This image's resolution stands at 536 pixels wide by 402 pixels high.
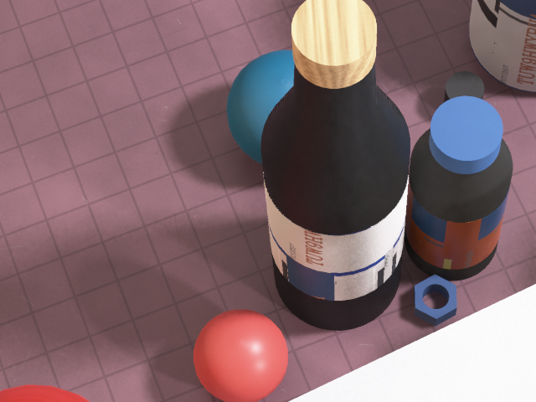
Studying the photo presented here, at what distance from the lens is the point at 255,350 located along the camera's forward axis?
752mm

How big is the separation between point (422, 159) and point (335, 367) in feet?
0.39

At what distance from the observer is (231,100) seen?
2.635 feet

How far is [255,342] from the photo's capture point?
754mm

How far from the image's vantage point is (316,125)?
0.64 metres

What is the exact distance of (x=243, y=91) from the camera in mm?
795

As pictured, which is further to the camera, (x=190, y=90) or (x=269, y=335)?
(x=190, y=90)

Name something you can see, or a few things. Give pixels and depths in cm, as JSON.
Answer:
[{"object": "ball", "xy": [240, 356], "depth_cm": 75.1}]

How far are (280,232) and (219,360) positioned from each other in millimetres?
71

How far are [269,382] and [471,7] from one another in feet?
0.70

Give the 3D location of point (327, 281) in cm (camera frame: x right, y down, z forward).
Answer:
(2.6, 3.5, 74.1)

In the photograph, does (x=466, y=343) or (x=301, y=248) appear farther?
(x=301, y=248)

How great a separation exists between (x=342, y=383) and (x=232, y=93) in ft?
1.37

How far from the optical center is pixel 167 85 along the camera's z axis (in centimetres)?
85.4

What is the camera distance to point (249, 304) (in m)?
0.81

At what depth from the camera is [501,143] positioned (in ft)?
2.39

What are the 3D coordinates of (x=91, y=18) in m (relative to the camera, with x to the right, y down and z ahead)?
(-0.090, -0.093, 0.872)
